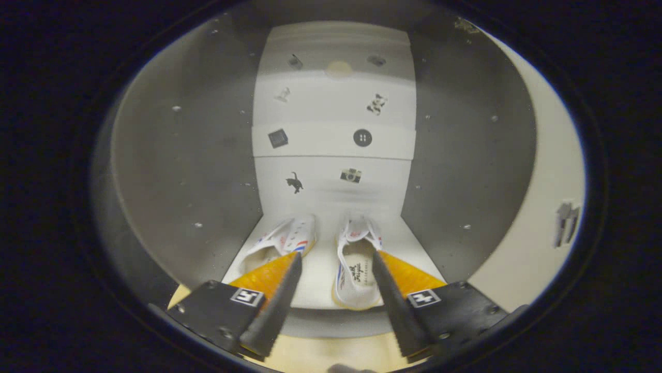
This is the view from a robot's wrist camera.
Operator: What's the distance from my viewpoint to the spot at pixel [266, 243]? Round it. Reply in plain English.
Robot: The spot at pixel [266, 243] lies at roughly 0.22 meters from the camera.
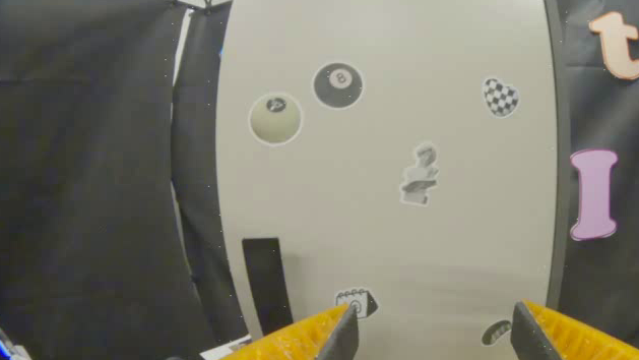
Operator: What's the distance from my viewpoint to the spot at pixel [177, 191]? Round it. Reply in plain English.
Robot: The spot at pixel [177, 191] lies at roughly 1.18 meters from the camera.
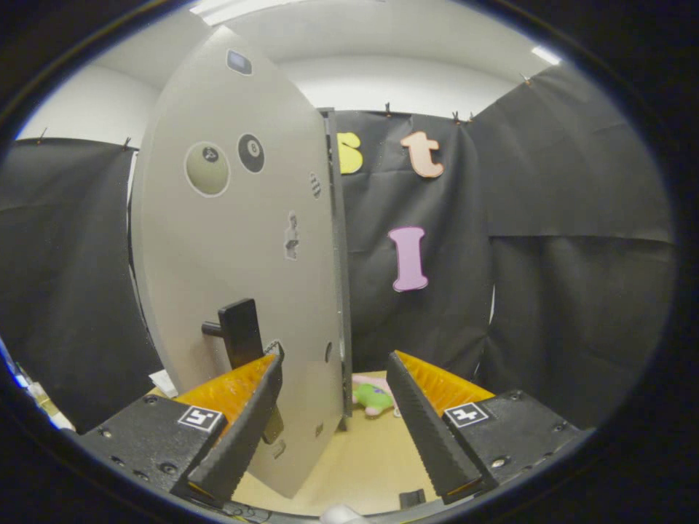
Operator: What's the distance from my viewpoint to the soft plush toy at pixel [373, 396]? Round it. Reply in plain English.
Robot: The soft plush toy at pixel [373, 396] lies at roughly 0.63 meters from the camera.
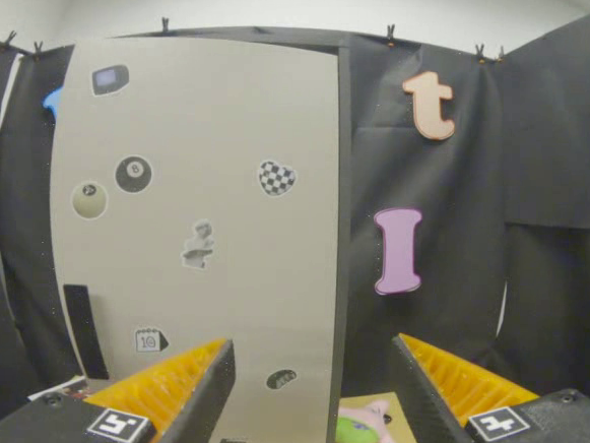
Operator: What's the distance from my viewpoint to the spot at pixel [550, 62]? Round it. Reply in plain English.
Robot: The spot at pixel [550, 62] lies at roughly 0.71 meters from the camera.
